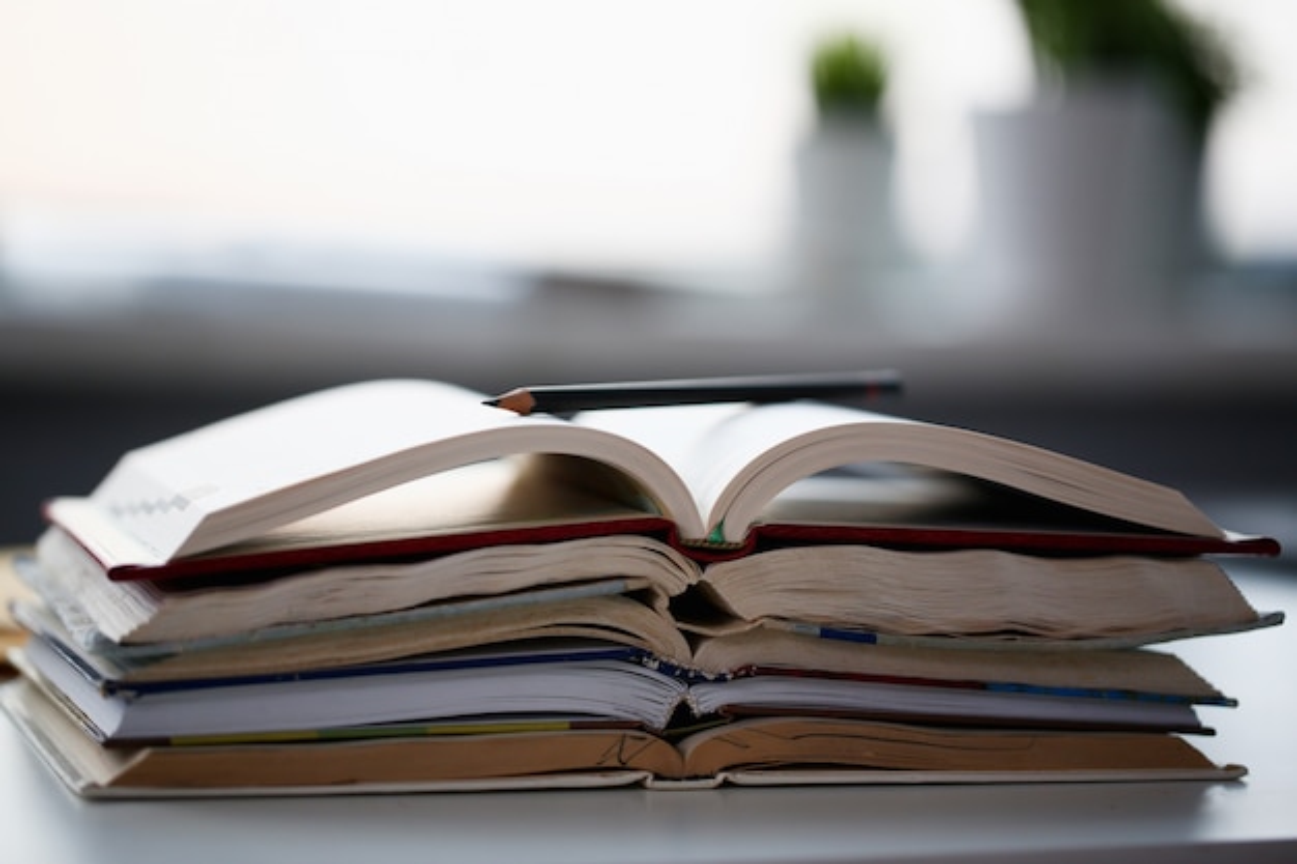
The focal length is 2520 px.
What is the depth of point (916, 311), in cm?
190.6
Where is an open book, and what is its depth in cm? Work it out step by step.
Position in the image: (595, 487)
Endpoints: (56, 504), (1275, 545)
Size in pixels = sqrt((1275 - 56)^2 + (545 - 504)^2) = 1220 px
True size: about 34.6 cm
Distance = focal length * true size / size in pixels = 2520 * 34.6 / 1220 = 71.5 cm
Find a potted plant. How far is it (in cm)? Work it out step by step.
Position in the image: (846, 170)
Endpoints: (842, 293), (850, 34)
Size in pixels = sqrt((850 - 842)^2 + (293 - 34)^2) = 259 px
True size: about 19.0 cm
Distance = focal length * true size / size in pixels = 2520 * 19.0 / 259 = 184.9 cm
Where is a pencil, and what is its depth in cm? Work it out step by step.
Position in the image: (699, 390)
Endpoints: (483, 402), (898, 382)
Size in pixels = sqrt((898 - 483)^2 + (402 - 382)^2) = 415 px
True size: about 12.8 cm
Distance = focal length * true size / size in pixels = 2520 * 12.8 / 415 = 77.7 cm
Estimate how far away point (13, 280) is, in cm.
159.8
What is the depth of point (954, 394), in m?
1.798
